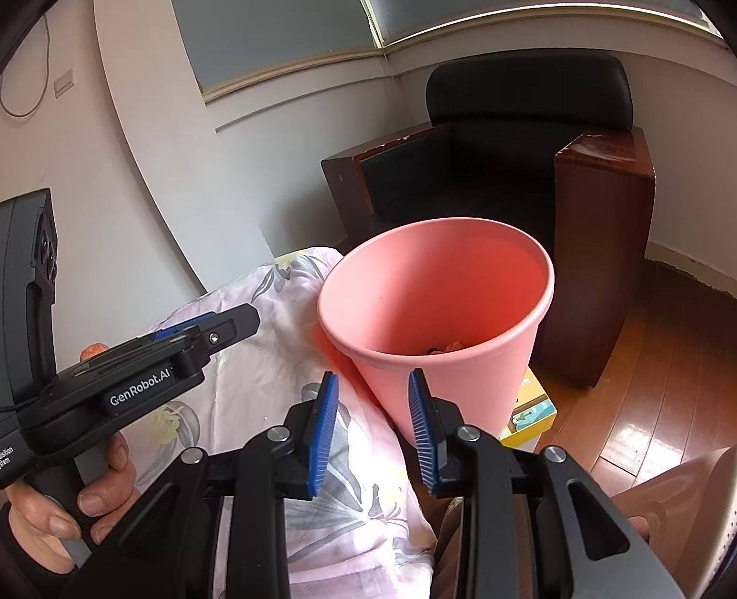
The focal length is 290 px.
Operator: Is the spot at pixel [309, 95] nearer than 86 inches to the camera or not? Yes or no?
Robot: yes
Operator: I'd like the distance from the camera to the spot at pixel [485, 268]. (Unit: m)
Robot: It's roughly 0.331 metres from the lens.
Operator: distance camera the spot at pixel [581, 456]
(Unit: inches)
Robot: About 17.7 inches.
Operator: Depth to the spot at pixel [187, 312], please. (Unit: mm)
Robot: Roughly 416 millimetres.
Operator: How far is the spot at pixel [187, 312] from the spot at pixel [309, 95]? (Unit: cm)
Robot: approx 111.2 centimetres
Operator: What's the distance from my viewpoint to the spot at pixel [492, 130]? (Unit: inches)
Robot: The spot at pixel [492, 130] sits about 32.3 inches away.
